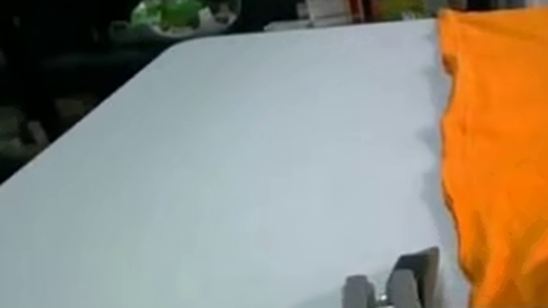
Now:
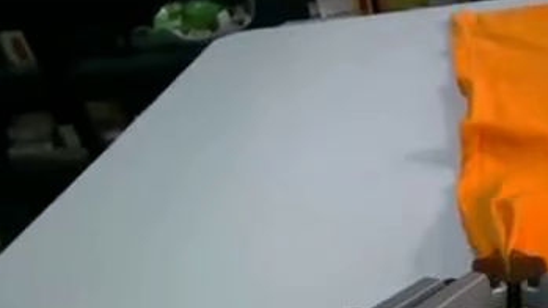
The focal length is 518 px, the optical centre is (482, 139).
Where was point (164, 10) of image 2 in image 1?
[142, 4]
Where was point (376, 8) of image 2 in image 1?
[367, 12]
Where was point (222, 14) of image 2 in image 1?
[203, 12]
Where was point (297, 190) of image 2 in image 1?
[229, 257]
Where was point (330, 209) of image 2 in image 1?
[266, 290]
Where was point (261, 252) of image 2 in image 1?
out of view
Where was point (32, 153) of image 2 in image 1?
out of view
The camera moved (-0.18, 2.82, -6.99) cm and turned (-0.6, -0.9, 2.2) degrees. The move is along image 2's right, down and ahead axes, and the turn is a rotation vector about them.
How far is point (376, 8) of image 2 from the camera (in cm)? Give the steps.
Match in image 1: (367, 12)
Lens distortion: small
Without the rotation = (367, 12) rotated by (0.6, 0.9, -2.2) degrees = (370, 11)
Shift in x = 370 - 376 = -6 px, too small to triangulate
Estimated depth ≈ 182.4 cm
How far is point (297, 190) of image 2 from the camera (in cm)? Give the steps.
Match in image 1: (229, 257)
Lens distortion: small
Without the rotation = (229, 257) rotated by (0.6, 0.9, -2.2) degrees = (244, 260)
Shift in y = 260 - 190 = 70 px
Pixels from centre = 260 - 139 = 121 px
Depth = (focal length × move down - pixels from centre × move ahead) / shift = (518 × 2.82 - 121 × (-6.99)) / 70 = (1460.76 - (-845.79)) / 70 = 2306.55 / 70 = 33.0 cm
